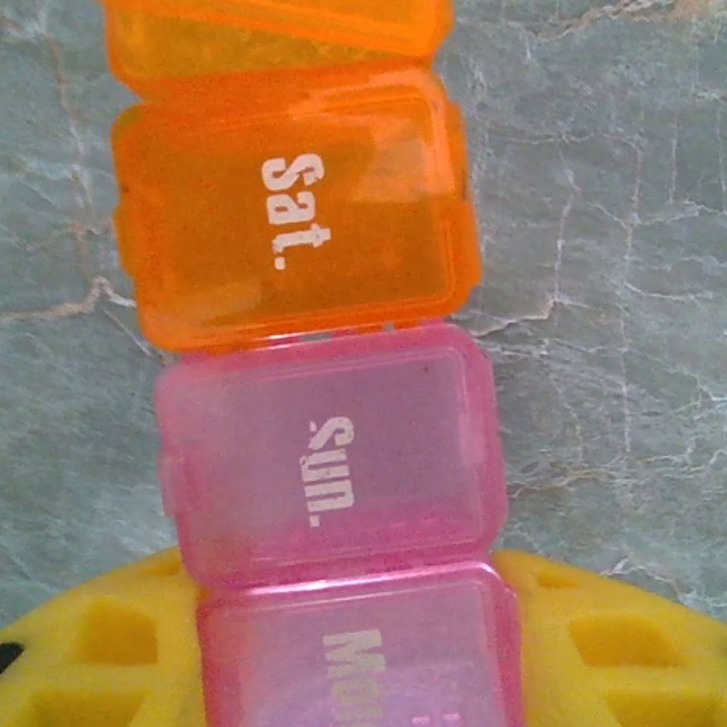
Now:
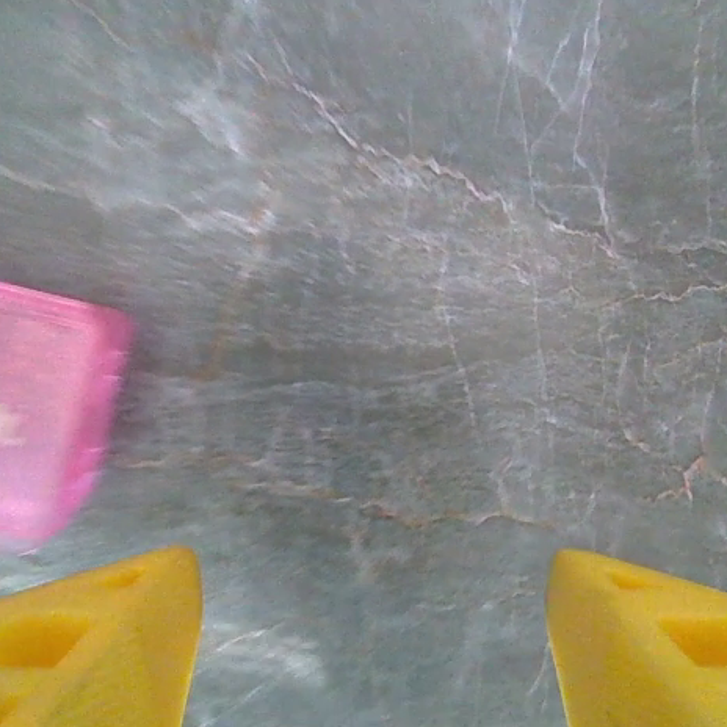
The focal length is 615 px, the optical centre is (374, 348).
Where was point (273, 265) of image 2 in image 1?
out of view
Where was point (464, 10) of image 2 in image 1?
out of view
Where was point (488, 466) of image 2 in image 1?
out of view
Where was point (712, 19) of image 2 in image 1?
out of view
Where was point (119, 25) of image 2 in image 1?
out of view
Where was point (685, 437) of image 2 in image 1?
out of view
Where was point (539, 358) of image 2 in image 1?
out of view
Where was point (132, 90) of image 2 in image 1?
out of view
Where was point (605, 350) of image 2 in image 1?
out of view
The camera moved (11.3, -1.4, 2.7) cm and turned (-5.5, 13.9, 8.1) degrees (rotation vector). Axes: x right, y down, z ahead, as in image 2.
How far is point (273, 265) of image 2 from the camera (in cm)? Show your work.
Same point in image 1: out of view, so can't triangulate
Estimated depth ~ 12.1 cm
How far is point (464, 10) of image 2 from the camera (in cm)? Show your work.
Same point in image 1: out of view, so can't triangulate
Estimated depth ~ 12.0 cm
